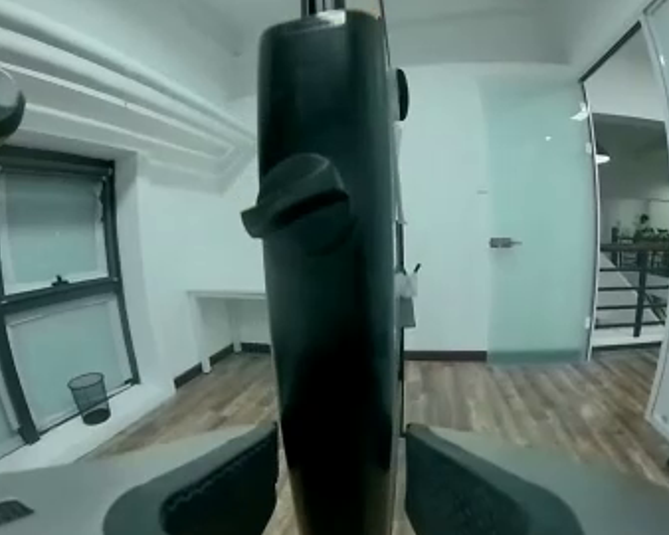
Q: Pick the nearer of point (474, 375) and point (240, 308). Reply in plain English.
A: Point (474, 375), it seems.
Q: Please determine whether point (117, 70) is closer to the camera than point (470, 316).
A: yes
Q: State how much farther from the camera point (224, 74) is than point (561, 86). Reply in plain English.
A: Roughly 2.4 feet.
